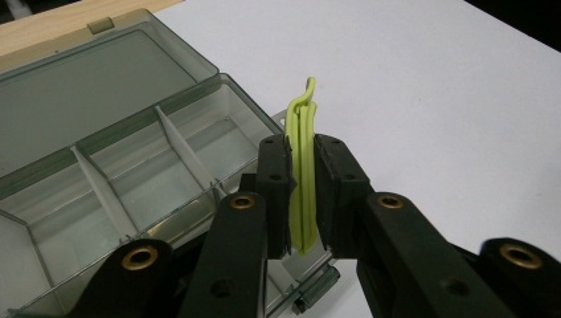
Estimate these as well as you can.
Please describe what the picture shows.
A black gripper holds a slim yellow-green item between its jaws, beside an open, translucent grey box with compartments on a pale surface.
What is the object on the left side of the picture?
A translucent grey compartment box
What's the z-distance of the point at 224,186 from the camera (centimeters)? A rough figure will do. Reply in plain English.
15 cm from the camera.
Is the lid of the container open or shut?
The lid of the container is open.
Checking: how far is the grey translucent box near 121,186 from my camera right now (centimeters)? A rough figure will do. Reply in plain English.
Somewhere near 18 cm.
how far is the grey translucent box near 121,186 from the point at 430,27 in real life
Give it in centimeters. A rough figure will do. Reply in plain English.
approx 33 cm
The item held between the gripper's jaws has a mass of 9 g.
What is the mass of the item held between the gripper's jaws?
9 g
